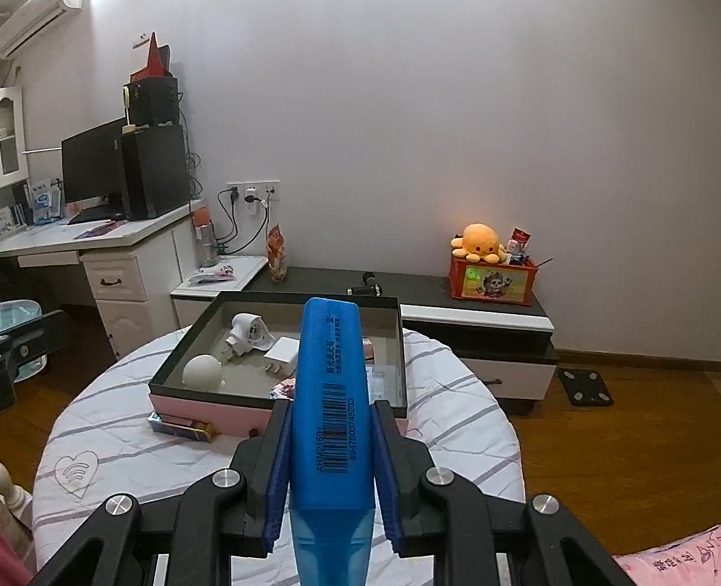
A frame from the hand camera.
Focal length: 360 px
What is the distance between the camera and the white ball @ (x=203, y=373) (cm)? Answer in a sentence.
Measured from the camera, the white ball @ (x=203, y=373) is 35.0 centimetres away.
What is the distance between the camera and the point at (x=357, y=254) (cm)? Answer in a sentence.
Measured from the camera, the point at (x=357, y=254) is 153.8 centimetres away.
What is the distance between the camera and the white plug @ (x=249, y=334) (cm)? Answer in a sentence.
Measured from the camera, the white plug @ (x=249, y=334) is 47.4 centimetres away.
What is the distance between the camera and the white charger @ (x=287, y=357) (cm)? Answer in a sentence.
Measured from the camera, the white charger @ (x=287, y=357) is 43.7 centimetres away.
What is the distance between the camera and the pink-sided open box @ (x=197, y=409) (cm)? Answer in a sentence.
Measured from the camera, the pink-sided open box @ (x=197, y=409) is 33.5 centimetres away.
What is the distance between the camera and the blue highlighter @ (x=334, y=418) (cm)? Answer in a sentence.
Measured from the camera, the blue highlighter @ (x=334, y=418) is 10.1 centimetres away.
